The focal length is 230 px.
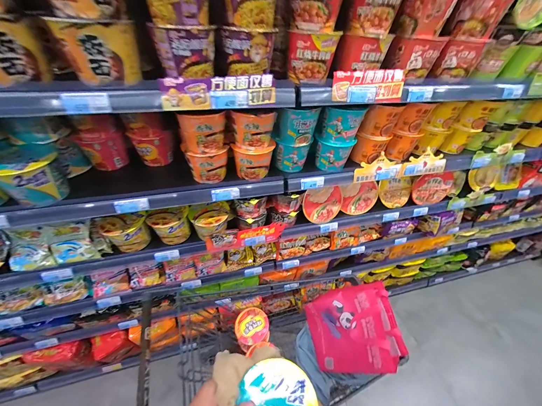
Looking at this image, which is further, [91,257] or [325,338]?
[325,338]

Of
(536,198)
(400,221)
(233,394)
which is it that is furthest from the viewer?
(536,198)

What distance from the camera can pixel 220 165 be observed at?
0.671m

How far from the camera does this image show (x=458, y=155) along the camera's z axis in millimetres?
943

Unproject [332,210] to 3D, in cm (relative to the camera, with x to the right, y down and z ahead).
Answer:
(25.4, 3.1, 95.0)

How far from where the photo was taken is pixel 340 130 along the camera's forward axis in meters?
0.670

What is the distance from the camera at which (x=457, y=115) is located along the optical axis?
826 millimetres

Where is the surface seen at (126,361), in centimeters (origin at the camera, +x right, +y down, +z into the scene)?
(-75.0, 82.5, 118.7)

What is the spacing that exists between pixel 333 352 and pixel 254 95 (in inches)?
36.82

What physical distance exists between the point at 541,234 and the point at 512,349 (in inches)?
35.86

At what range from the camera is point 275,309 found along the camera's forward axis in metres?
1.391

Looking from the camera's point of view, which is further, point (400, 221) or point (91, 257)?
point (400, 221)

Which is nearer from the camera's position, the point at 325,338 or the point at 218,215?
the point at 218,215

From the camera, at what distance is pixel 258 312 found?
0.939 m

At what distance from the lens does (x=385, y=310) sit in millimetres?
847

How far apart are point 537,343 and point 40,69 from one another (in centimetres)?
270.4

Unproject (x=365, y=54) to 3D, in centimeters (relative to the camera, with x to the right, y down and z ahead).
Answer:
(22.6, -35.3, 54.5)

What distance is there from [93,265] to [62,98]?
536 mm

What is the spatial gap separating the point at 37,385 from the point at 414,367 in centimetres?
200.5

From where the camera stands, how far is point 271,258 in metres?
1.058

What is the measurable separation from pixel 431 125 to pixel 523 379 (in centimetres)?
179.0

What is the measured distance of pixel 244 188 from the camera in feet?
2.318

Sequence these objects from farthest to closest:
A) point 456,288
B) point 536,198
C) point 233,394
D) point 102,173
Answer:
point 456,288, point 536,198, point 102,173, point 233,394
